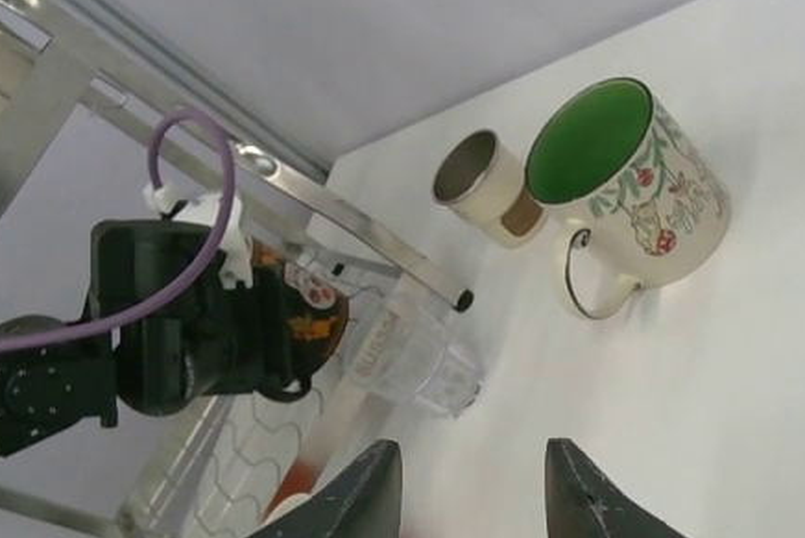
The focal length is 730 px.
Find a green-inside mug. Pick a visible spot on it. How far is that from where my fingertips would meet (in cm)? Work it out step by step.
Where the fingertips would meet: at (470, 452), depth ≈ 14.9 cm
Green-inside mug: at (650, 237), depth ≈ 47.5 cm
Ahead = object depth − fingertip depth = 47.5 − 14.9 = 32.6 cm
Right of the fingertips ≈ 11.0 cm
Down from the fingertips ≈ -9.6 cm
Total distance = √(ahead² + right² + down²) = √(32.6² + 11.0² + (-9.6)²) = 35.7 cm
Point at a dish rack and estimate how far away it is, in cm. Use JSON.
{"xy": [204, 490], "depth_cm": 76.1}
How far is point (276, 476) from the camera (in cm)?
66.9
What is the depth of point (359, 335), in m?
0.618
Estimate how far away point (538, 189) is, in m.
0.492
